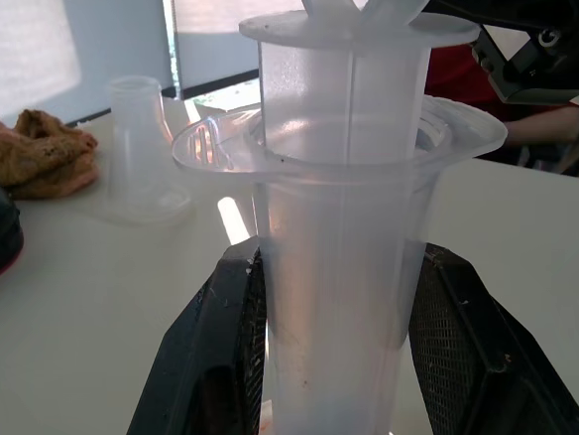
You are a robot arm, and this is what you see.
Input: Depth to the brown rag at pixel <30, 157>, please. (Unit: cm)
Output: 40 cm
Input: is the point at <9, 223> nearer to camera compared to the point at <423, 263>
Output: No
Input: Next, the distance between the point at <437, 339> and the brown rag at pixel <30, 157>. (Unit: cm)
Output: 44 cm
